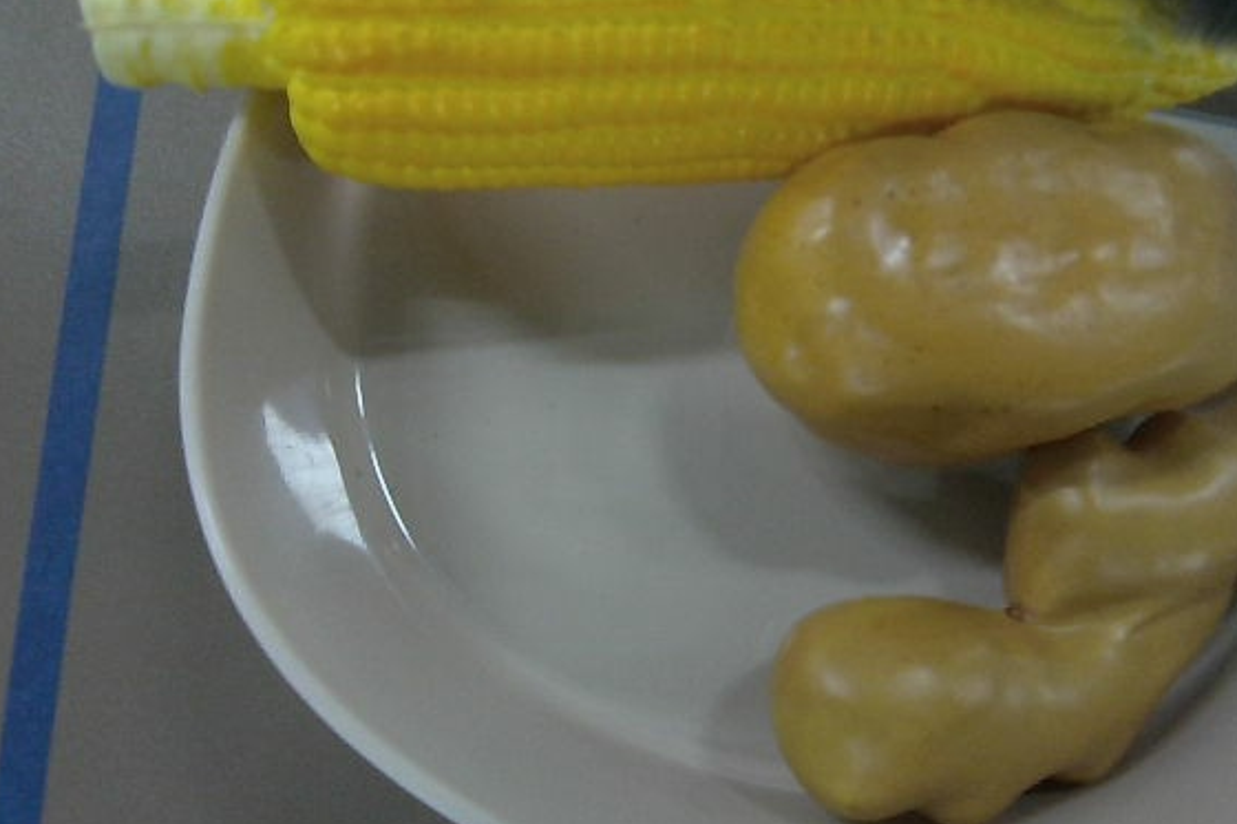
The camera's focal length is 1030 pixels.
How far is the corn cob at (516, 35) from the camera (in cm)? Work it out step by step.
Actual span ≈ 18.8 cm
Edges: (91, 35), (1182, 35)
Apparent span = 1182 − 91 = 1091 px
Distance from the camera = focal length × actual span / apparent span = 1030 × 18.8 / 1091 = 17.7 cm
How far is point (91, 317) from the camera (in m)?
0.214
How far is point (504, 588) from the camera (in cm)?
20.1
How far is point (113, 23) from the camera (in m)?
0.169
